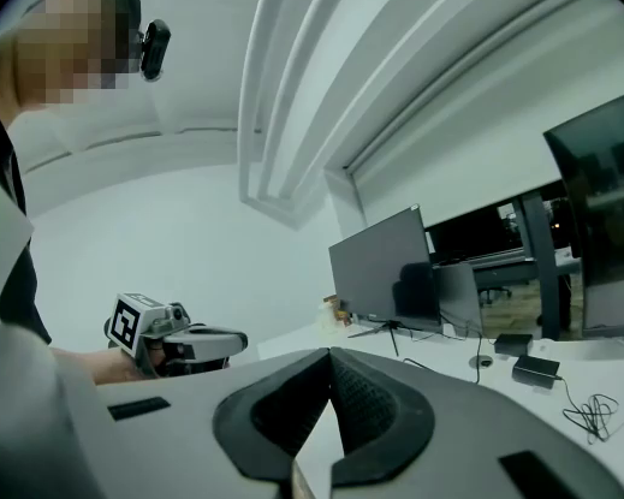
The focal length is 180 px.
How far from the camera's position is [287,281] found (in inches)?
72.12

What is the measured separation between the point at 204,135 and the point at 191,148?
26.5cm

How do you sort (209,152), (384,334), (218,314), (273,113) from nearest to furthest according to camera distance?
(384,334)
(273,113)
(218,314)
(209,152)

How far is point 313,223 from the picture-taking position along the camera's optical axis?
1.559 m

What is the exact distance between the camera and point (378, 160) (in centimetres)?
102.1

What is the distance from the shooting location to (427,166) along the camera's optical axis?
0.735 metres

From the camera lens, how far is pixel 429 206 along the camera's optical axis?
76.8 cm

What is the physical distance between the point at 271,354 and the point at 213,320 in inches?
36.72

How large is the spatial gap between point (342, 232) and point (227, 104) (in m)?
2.263

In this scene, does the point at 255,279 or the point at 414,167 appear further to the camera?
the point at 255,279

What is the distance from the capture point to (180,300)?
1446mm

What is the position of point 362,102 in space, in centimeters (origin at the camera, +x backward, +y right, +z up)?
(-76.7, 24.0, 75.5)

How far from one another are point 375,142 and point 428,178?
16.23 inches

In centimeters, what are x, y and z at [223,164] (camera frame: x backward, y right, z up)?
(-190.5, -102.8, 98.0)

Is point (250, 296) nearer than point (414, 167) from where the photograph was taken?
No

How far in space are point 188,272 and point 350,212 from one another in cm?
152.4

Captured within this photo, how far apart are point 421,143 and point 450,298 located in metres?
0.739

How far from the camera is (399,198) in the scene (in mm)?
931

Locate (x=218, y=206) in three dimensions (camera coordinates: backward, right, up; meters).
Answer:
(-1.773, -0.971, 0.451)

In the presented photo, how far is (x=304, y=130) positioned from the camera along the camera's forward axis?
113.8 centimetres

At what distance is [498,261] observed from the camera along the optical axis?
1.799ft

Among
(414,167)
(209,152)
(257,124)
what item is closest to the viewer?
(414,167)
